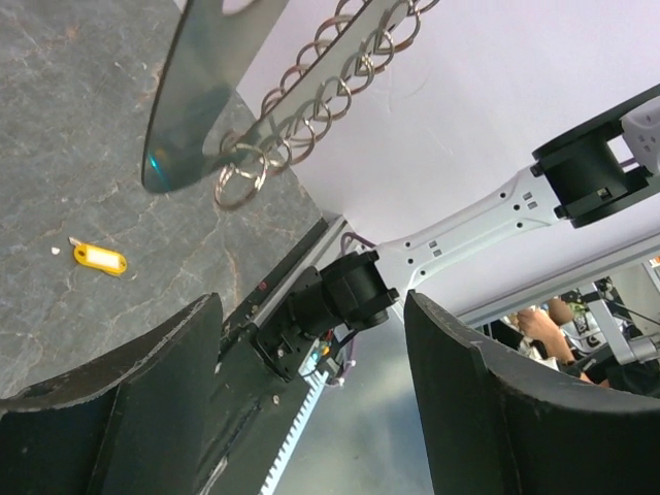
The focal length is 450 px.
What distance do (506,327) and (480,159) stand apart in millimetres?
500

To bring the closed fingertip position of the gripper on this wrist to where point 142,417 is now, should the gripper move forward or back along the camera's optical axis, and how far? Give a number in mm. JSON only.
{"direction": "back", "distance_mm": 68}

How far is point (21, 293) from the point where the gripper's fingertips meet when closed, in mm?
296

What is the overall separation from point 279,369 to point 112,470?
455 millimetres

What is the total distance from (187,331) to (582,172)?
430 mm

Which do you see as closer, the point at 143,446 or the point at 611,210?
the point at 143,446

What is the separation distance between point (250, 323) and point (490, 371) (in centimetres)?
45.6

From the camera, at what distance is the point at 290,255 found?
656 millimetres

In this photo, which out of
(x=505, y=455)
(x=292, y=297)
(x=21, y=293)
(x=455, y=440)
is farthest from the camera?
(x=292, y=297)

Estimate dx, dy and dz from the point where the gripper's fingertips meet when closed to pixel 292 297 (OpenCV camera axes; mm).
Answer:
(-44, 46, 429)

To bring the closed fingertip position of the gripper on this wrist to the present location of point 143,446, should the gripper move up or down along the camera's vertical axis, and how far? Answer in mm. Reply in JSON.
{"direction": "down", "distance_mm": 18}

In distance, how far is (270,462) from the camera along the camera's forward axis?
0.445m

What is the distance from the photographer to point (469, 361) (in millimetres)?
91

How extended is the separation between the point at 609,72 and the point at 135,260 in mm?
677

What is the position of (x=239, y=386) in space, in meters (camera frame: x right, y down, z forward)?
(-0.095, 0.145, 0.462)

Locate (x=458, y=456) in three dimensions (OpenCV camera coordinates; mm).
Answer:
(28, 45, 96)

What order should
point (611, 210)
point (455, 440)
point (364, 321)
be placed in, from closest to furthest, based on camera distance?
point (455, 440), point (611, 210), point (364, 321)

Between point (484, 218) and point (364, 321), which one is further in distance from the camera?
point (364, 321)

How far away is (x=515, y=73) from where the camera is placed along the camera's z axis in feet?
2.203

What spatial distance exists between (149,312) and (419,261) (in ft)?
0.926

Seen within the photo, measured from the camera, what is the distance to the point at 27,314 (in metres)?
0.330

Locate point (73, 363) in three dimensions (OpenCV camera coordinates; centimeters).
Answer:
(-20.1, 9.1, 34.1)

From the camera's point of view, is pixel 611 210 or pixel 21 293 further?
pixel 611 210

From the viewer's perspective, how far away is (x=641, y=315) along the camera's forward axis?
847 millimetres

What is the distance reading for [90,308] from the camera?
37.2 centimetres

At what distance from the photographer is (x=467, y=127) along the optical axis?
720 mm

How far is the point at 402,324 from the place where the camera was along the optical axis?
2.790 ft
